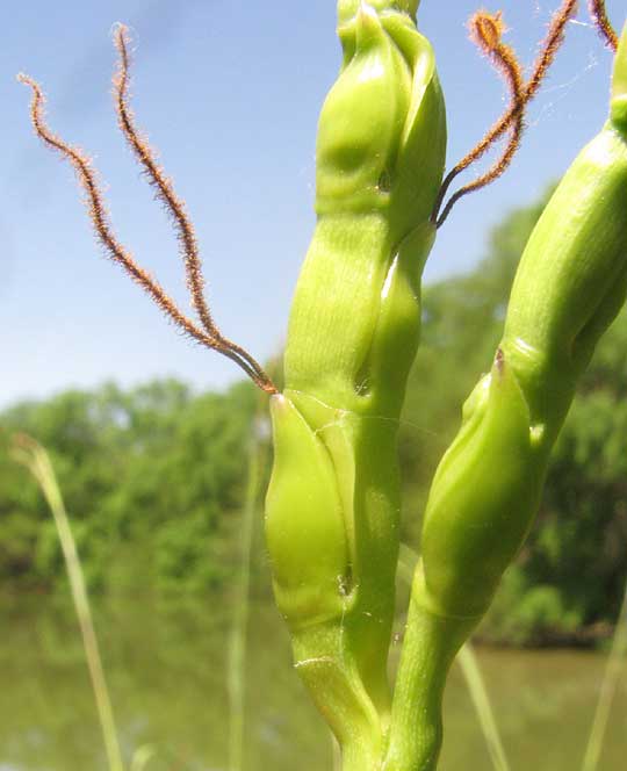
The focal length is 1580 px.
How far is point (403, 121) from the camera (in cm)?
5.0
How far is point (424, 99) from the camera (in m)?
0.050
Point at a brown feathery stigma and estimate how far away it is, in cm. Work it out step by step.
Pixel: (170, 199)
Endpoints: (114, 31), (260, 376)
Size in pixels = √((260 - 114)² + (376 - 31)²) = 375 px
Actual size ≈ 1.2 cm
Distance = focal length × actual size / size in pixels = 1580 × 1.2 / 375 = 5.1 cm
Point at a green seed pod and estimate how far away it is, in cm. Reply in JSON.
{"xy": [480, 497], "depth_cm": 4.7}
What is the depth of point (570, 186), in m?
0.048
